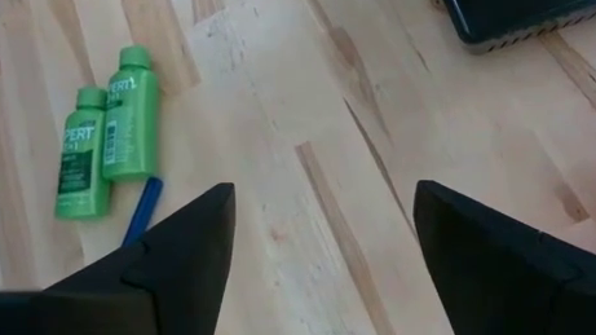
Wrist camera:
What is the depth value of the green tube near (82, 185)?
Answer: 29.2 centimetres
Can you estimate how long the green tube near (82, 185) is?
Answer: 9.8 centimetres
